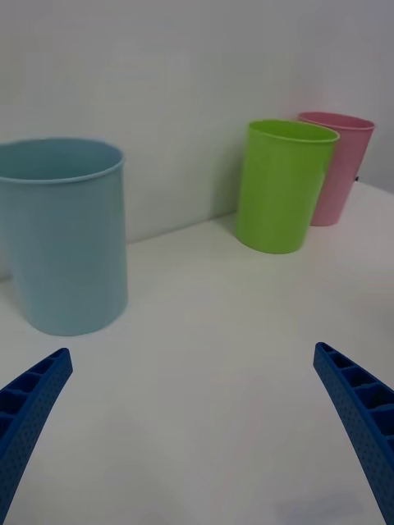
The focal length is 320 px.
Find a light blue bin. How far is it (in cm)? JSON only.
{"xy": [66, 245], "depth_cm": 35.2}
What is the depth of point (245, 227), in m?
0.645
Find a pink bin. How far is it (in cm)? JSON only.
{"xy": [341, 177], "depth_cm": 68.6}
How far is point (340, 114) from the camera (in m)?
0.744
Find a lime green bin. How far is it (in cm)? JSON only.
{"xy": [279, 189], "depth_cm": 57.0}
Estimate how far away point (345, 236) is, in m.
0.724
